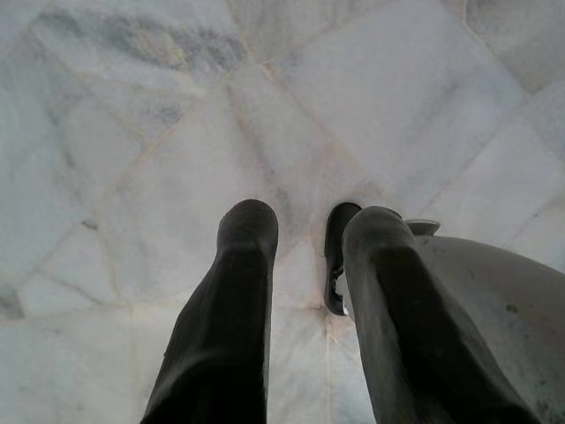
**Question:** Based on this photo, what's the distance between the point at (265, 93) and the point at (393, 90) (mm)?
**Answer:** approx. 218mm

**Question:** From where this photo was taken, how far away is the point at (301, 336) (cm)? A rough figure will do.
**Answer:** approx. 64cm

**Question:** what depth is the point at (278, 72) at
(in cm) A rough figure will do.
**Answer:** approx. 62cm

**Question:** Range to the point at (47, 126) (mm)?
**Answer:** approx. 648mm

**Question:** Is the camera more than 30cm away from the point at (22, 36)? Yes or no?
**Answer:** yes

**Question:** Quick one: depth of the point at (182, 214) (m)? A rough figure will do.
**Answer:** approx. 0.64m

